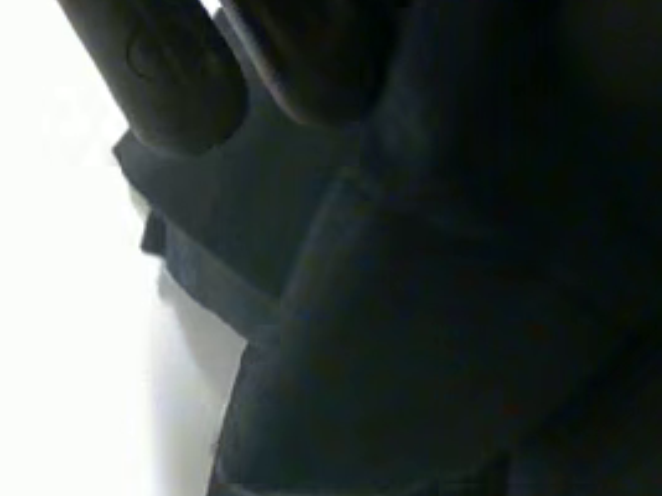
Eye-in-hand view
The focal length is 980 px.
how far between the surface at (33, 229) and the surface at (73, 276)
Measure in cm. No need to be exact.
My estimate is 4 cm.
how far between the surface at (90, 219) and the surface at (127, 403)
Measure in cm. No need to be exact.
My estimate is 10 cm.
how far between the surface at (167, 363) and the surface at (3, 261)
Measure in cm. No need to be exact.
My estimate is 10 cm.
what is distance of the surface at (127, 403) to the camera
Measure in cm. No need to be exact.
It's 39 cm away.
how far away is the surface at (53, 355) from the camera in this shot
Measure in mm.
It's about 410 mm away.
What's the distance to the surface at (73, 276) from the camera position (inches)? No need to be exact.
17 in from the camera.
